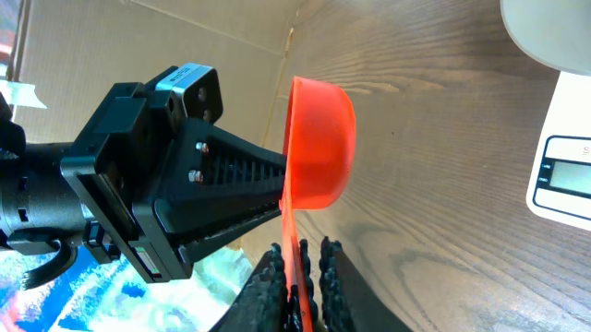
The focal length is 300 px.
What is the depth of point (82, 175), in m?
0.111
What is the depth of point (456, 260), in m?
0.293
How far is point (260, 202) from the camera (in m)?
0.151
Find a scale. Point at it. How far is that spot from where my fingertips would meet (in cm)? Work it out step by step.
Where the fingertips would meet: at (292, 274), depth ~ 9.5 cm
Scale: at (559, 189), depth ~ 21.7 cm
Forward = object depth - fingertip depth = 21.7 - 9.5 = 12.2 cm
Right of the fingertips ~ 19.5 cm
Down from the fingertips ~ -1.7 cm
Distance = sqrt(forward**2 + right**2 + down**2) = sqrt(12.2**2 + 19.5**2 + (-1.7)**2) = 23.1 cm
